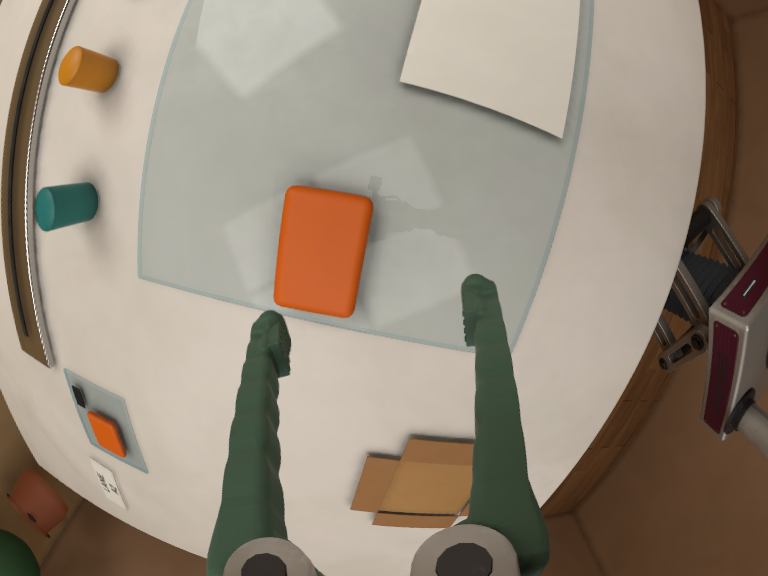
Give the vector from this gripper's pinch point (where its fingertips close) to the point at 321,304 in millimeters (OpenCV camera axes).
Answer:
(-59, 4, 150)

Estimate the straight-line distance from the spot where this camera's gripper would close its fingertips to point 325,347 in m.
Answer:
0.217

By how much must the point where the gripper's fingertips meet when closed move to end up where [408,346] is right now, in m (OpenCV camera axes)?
(0.035, 0.057, 0.202)

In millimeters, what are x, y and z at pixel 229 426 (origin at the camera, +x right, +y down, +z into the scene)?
(-236, 212, 414)

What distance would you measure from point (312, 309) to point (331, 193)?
4.73 inches

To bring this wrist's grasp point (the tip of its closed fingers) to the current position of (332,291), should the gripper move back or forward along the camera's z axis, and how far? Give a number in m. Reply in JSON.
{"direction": "forward", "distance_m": 0.146}

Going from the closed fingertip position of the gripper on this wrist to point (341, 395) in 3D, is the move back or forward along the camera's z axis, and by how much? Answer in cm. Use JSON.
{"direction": "forward", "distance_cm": 22.2}

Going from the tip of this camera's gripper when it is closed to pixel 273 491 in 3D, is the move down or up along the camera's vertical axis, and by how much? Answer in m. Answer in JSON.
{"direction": "down", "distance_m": 0.038}

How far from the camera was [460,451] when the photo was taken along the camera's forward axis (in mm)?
422

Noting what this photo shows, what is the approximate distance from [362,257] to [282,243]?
0.081 metres

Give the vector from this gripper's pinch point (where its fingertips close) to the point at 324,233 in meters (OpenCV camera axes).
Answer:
(-0.052, -0.066, 0.127)

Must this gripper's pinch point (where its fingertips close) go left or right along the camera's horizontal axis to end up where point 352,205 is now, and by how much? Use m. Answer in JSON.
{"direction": "left", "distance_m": 0.024}

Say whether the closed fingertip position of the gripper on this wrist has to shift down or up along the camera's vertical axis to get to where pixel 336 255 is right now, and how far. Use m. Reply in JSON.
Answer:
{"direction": "up", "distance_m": 0.045}

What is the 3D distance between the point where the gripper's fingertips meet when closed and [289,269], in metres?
0.167

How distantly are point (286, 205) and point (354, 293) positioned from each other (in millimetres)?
112

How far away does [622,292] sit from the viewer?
14.27 inches

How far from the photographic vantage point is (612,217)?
0.329 m

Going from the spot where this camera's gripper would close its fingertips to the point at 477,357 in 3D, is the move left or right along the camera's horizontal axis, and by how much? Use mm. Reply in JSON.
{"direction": "right", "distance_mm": 37}

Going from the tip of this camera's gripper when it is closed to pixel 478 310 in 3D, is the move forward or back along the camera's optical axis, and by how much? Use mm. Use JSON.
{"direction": "back", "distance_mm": 42}

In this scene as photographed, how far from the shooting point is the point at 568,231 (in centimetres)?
33.4
